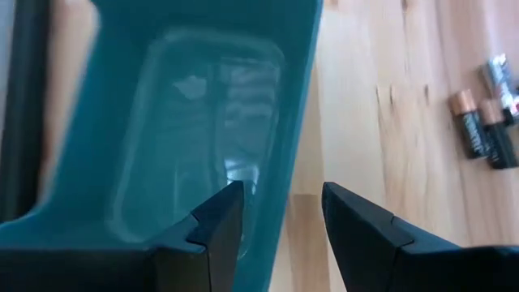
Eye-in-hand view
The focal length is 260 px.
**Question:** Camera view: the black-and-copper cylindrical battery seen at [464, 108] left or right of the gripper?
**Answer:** right

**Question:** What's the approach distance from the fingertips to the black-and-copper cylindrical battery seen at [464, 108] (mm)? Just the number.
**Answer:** 85

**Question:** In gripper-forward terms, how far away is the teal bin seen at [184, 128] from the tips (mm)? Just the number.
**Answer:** 95

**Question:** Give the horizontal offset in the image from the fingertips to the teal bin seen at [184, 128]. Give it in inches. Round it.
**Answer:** 3 to the left

